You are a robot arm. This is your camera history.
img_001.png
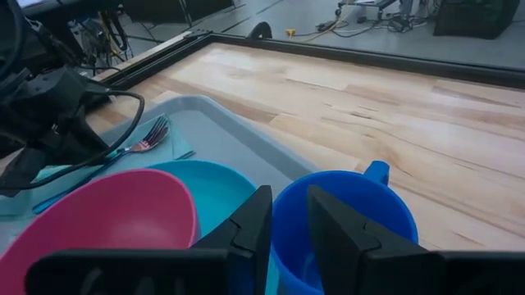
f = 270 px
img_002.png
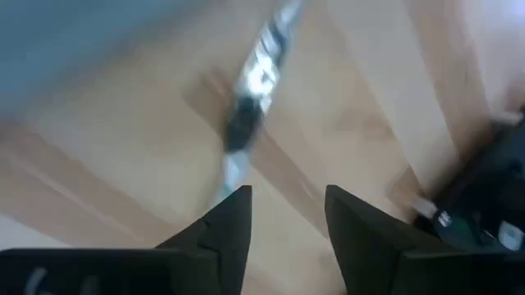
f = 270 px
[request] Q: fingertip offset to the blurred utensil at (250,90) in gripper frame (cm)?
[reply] Left: 1.7 cm, up: 3.6 cm, forward: 4.8 cm.
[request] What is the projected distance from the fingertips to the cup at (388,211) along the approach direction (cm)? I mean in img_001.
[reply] 5.2 cm.
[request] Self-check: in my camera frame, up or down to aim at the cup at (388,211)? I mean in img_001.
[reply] Down.
